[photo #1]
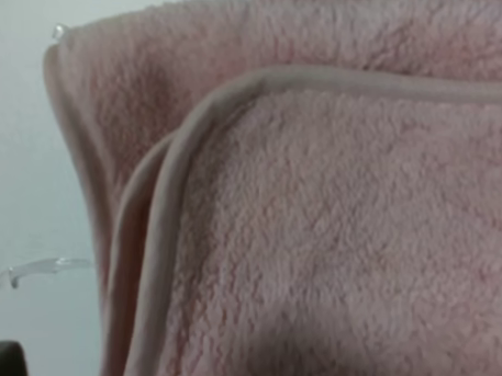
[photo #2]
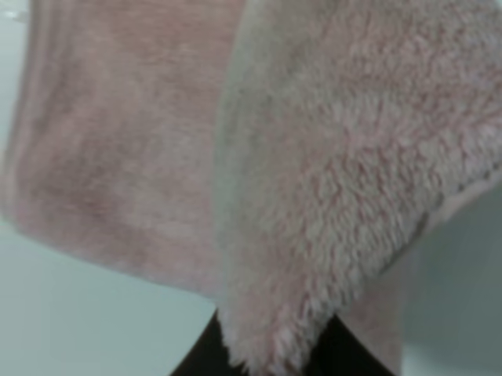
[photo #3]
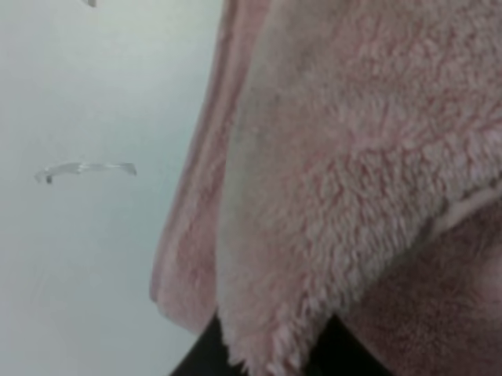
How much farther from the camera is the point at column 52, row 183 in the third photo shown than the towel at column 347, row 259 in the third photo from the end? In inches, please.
2.5
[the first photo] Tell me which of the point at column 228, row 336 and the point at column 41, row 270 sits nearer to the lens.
point at column 228, row 336
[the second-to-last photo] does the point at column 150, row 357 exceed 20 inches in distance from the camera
no
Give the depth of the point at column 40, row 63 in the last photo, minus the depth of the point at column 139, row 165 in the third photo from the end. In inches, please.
1.8
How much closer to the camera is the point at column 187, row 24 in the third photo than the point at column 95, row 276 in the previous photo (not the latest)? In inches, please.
2.3
